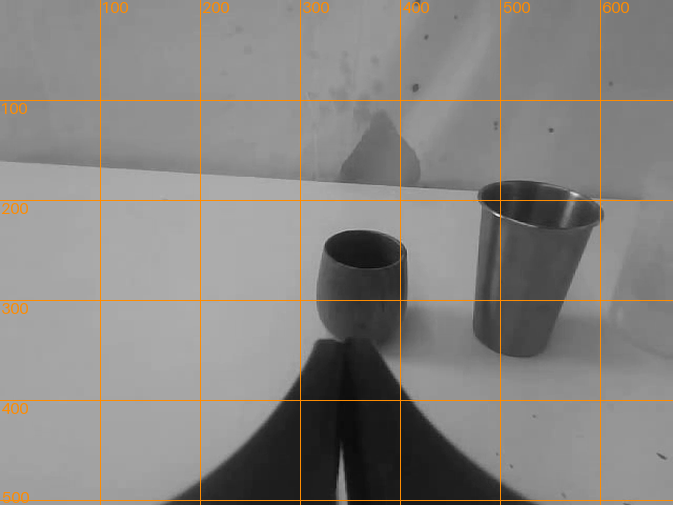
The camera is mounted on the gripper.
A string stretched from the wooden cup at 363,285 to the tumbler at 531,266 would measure 11.6 cm.
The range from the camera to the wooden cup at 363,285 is 37.5 cm.
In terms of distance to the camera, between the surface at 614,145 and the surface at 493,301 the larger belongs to the surface at 614,145.
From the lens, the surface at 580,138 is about 67.0 cm away.
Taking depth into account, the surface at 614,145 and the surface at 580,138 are 4.4 cm apart.
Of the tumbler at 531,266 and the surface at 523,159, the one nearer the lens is the tumbler at 531,266.
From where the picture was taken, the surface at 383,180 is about 71.7 cm away.
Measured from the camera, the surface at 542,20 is 60.5 cm away.
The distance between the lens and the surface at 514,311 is 37.9 cm.
